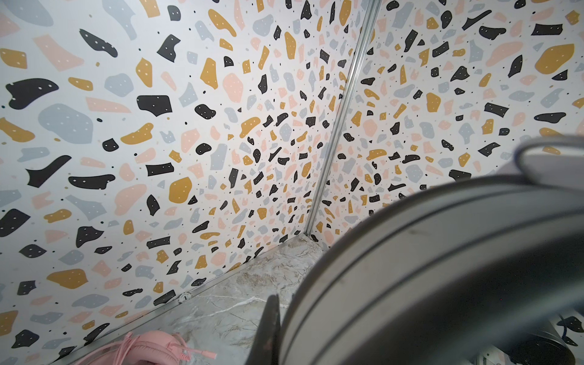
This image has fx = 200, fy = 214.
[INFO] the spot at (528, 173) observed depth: 0.06 meters.
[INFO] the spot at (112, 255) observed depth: 0.45 meters.
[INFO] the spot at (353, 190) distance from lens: 0.90 meters.
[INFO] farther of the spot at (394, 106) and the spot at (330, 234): The spot at (330, 234).
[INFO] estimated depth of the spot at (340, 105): 0.84 meters.
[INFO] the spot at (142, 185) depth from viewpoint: 0.43 meters.
